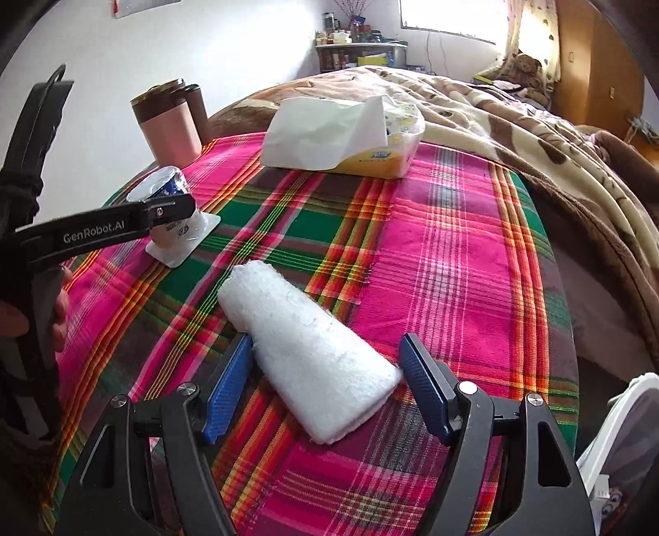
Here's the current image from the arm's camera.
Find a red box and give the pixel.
not in view
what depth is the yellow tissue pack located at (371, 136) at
6.3 in
